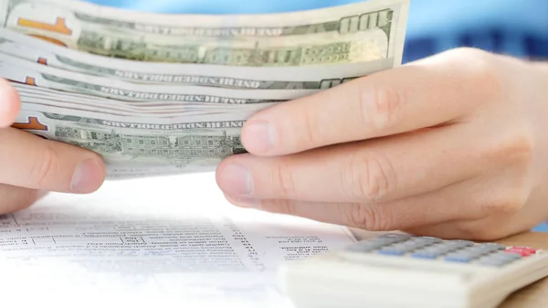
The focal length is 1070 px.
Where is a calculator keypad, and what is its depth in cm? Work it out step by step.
Pixel: (443, 249)
Opposite edges: (350, 246), (534, 253)
Apparent span = sqrt((534 - 350)^2 + (253 - 246)^2) = 184 px
Actual span ≈ 7.0 cm
Distance = focal length * actual span / apparent span = 1070 * 7.0 / 184 = 40.7 cm
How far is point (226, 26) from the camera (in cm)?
42.9
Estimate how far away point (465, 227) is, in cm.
48.5
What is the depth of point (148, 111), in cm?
45.7
